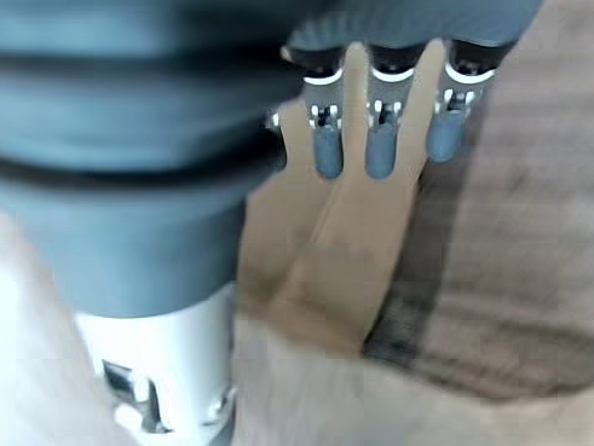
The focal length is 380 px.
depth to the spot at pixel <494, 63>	13cm.
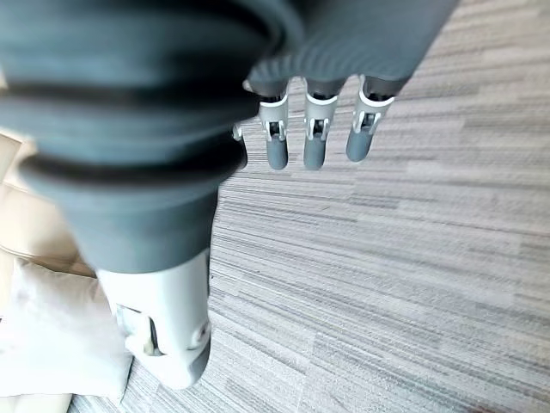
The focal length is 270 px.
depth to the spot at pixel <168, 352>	9cm.
